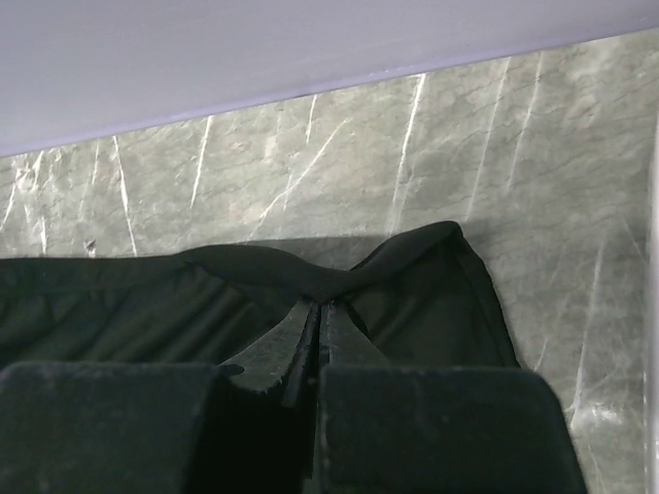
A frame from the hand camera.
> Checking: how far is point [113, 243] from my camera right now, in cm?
Seen from the camera, point [113, 243] lies at a depth of 32.2 cm.
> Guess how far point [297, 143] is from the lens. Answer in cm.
Measured from the camera, point [297, 143] is 26.4 cm away.
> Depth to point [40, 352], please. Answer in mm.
The estimated depth of point [40, 352] from the camera is 342 mm.
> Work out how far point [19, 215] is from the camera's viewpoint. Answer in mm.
The range from the camera to point [19, 215] is 361 mm.
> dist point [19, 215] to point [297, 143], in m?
Point [297, 143] lies at a distance from point [19, 215] of about 0.281 m.
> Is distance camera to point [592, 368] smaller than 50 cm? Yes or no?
yes
